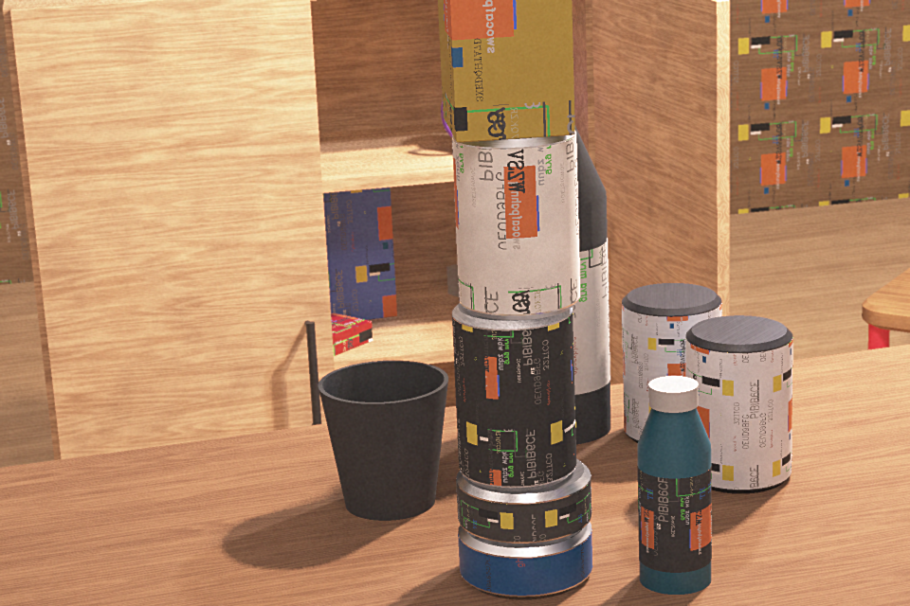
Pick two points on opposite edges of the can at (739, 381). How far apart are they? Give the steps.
True size ≈ 12.6 cm
Edge pixels: (739, 315), (739, 493)
Size in pixels = 493 − 315 = 178 px
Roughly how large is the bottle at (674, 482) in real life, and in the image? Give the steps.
True size ≈ 13.6 cm
Edge pixels: (674, 376), (674, 594)
Size in pixels = 594 − 376 = 218 px
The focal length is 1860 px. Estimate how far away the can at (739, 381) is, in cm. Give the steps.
Distance from the camera = focal length × true size / size in pixels = 1860 × 12.6 / 178 = 131.7 cm
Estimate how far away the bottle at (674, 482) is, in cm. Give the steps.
Distance from the camera = focal length × true size / size in pixels = 1860 × 13.6 / 218 = 116.0 cm
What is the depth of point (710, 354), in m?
1.273
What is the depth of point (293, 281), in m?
2.230
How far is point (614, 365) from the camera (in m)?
2.309
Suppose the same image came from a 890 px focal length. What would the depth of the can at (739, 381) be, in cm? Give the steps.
Distance from the camera = focal length × true size / size in pixels = 890 × 12.6 / 178 = 63.0 cm
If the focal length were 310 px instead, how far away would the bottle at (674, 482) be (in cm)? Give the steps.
Distance from the camera = focal length × true size / size in pixels = 310 × 13.6 / 218 = 19.3 cm
